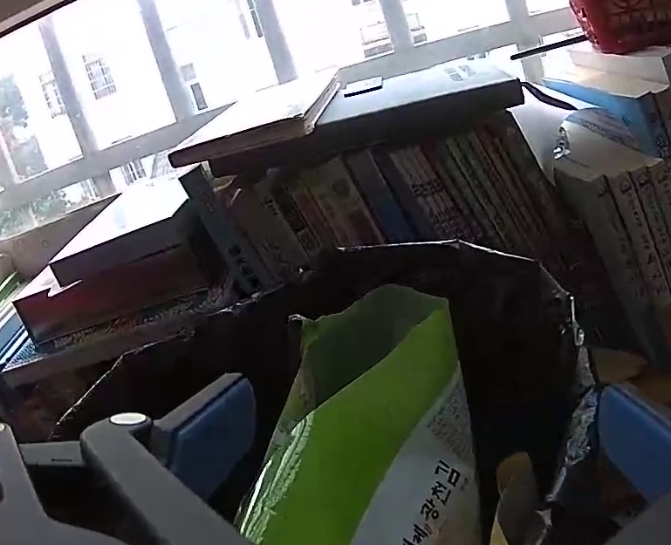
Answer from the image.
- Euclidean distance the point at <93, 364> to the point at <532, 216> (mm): 332
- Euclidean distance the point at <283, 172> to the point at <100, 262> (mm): 139
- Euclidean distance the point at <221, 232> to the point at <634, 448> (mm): 352
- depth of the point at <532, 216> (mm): 435
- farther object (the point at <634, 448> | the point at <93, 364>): point at <93, 364>
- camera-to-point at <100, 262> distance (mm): 421
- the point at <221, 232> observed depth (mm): 429
